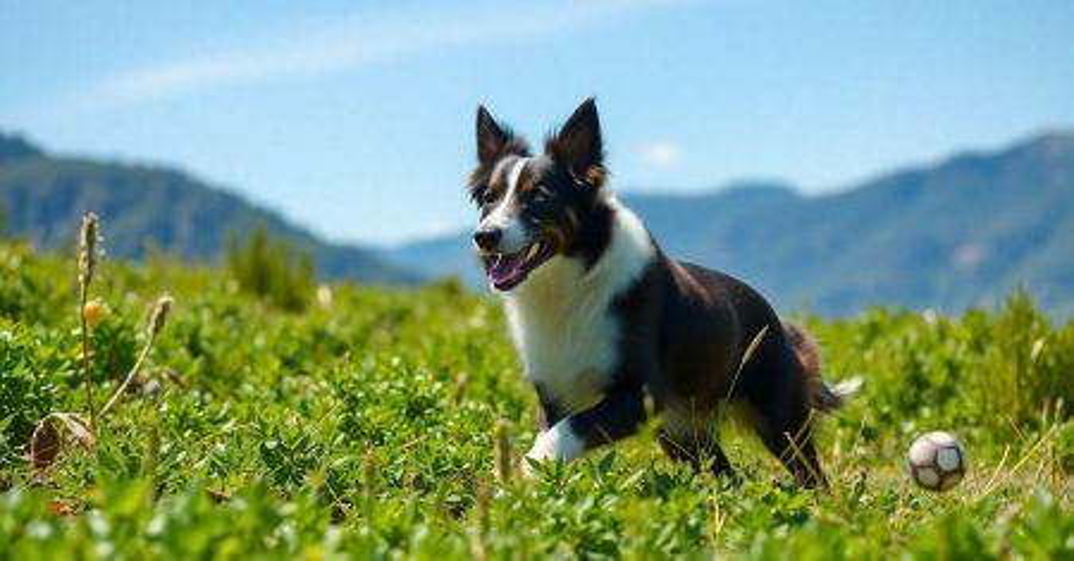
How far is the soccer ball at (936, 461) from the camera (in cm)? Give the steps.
Endpoints: (936, 430), (936, 491)
True span ≈ 23.9 cm
Span in pixels = 491 − 430 = 61 px
Focal length ≈ 1470 px
Distance from the camera = focal length × true span / span in pixels = 1470 × 23.9 / 61 = 576.0 cm
